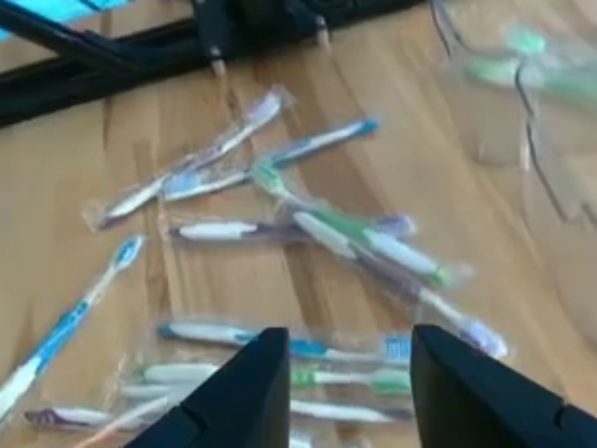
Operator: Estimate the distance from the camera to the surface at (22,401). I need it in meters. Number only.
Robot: 0.398
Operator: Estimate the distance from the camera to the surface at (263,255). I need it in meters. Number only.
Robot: 0.448
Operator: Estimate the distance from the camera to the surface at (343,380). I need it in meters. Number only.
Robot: 0.368
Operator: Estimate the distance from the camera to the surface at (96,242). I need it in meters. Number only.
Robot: 0.485
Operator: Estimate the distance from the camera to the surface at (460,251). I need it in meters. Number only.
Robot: 0.422
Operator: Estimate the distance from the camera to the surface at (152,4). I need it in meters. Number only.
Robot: 0.716
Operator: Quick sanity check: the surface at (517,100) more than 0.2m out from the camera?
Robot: yes
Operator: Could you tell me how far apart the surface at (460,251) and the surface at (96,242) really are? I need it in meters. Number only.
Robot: 0.275
